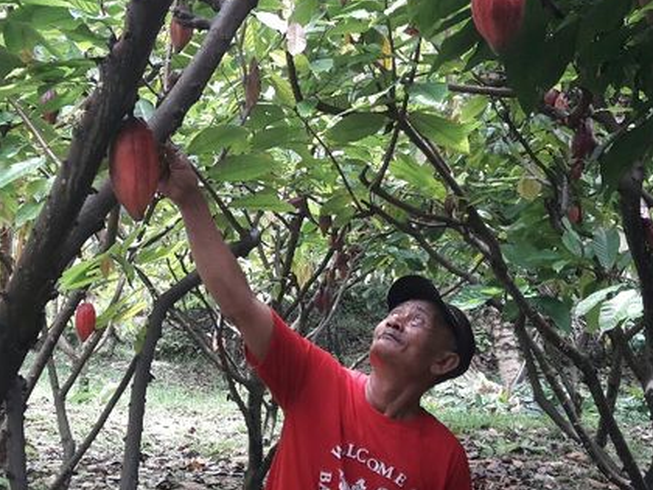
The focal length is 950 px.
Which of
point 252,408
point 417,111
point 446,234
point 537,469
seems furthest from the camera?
point 537,469

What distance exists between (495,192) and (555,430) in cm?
442

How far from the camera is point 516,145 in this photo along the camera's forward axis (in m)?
2.70

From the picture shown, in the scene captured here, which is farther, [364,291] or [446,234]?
[364,291]

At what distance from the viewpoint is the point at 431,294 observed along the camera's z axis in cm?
213

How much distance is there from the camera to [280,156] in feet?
8.18

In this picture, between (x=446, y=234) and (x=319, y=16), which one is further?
(x=446, y=234)

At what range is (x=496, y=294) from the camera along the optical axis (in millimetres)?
2281

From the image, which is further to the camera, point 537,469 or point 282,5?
point 537,469

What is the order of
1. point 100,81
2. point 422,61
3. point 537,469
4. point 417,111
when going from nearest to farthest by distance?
1. point 100,81
2. point 417,111
3. point 422,61
4. point 537,469

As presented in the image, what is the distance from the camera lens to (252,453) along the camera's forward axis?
4.13 metres

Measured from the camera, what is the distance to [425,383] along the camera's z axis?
202 cm

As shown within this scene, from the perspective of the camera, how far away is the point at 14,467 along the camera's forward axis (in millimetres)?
1576

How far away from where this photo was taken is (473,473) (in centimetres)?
537

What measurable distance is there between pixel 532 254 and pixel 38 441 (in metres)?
4.66

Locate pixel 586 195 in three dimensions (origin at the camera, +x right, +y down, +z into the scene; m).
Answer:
(0.73, -0.14, 2.64)

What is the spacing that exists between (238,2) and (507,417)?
23.1ft

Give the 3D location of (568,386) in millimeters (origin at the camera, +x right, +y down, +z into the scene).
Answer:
(864, 504, 3383)

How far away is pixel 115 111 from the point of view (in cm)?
80

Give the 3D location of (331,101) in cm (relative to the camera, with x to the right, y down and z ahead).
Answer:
(1, -31, 203)

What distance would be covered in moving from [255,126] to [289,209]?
0.19m

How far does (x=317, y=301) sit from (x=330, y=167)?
2.30 metres

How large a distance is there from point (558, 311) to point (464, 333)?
0.31 metres
